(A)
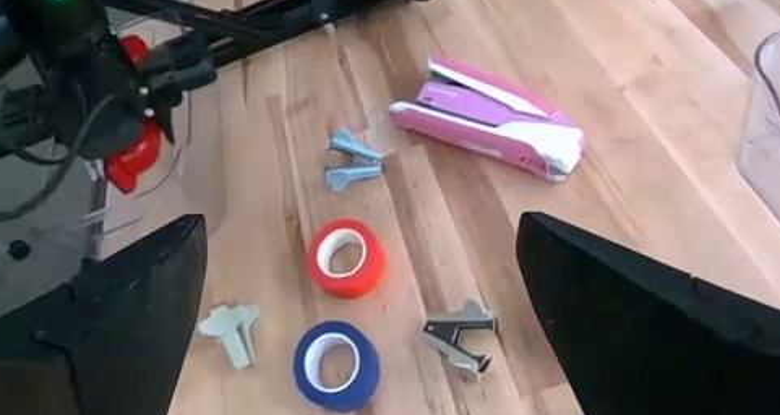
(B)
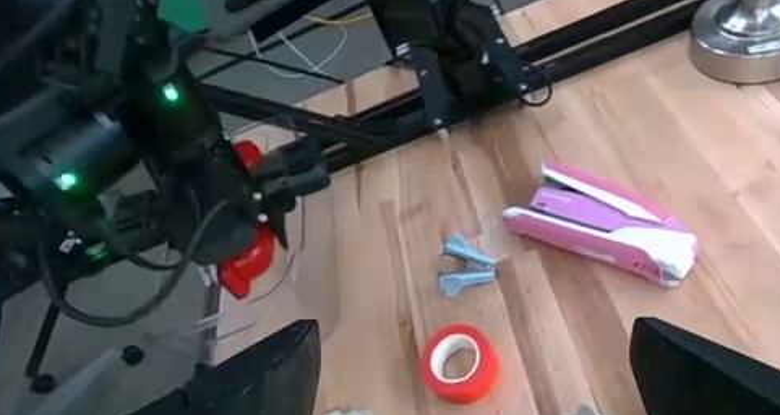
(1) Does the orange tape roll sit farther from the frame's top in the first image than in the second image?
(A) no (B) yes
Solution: A
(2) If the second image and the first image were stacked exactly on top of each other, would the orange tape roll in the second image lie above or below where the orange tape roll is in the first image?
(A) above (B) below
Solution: B
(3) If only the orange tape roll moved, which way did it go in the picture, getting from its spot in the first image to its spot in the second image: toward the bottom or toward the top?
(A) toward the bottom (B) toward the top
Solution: A
